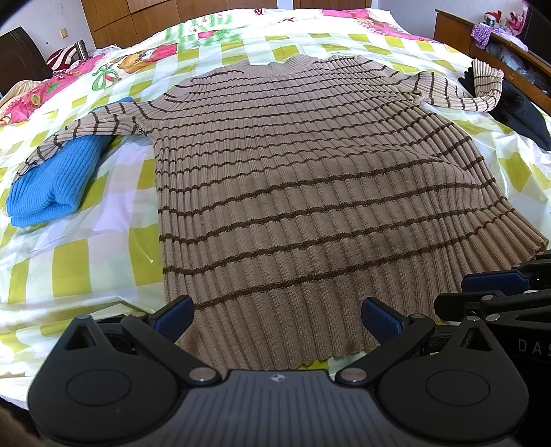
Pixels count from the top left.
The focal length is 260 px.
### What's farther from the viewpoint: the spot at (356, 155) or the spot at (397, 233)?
the spot at (356, 155)

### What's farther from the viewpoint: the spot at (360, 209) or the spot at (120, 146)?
the spot at (120, 146)

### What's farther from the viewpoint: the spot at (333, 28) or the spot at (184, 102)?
the spot at (333, 28)

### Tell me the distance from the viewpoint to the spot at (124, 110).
12 inches

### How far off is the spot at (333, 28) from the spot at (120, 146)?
25 inches

